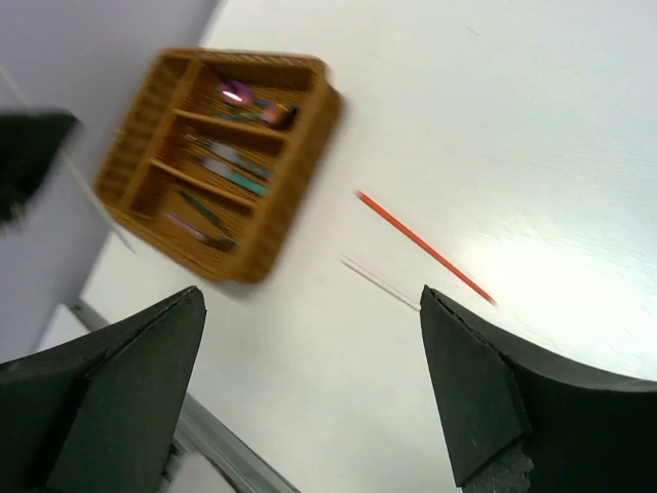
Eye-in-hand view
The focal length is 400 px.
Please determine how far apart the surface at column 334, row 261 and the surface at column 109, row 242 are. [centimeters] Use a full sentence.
The 3D distance between the surface at column 334, row 261 and the surface at column 109, row 242 comes to 46.8 centimeters.
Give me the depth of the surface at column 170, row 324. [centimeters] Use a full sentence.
The surface at column 170, row 324 appears at a camera distance of 11.7 centimeters.
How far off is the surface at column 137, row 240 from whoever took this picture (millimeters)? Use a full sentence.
Looking through the camera, the surface at column 137, row 240 is about 666 millimeters away.
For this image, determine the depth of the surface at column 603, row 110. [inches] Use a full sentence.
The z-distance from the camera to the surface at column 603, row 110 is 14.1 inches.
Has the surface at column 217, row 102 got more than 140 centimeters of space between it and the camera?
No
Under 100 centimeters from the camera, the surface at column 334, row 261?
Yes
